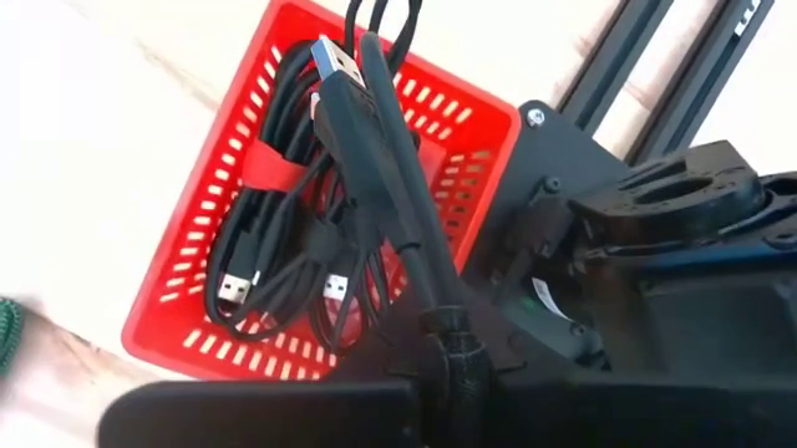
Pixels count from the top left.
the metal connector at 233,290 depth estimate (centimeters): 17
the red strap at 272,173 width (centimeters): 2
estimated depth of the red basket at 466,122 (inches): 7
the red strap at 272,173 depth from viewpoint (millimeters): 166
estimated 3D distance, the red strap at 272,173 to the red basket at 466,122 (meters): 0.09
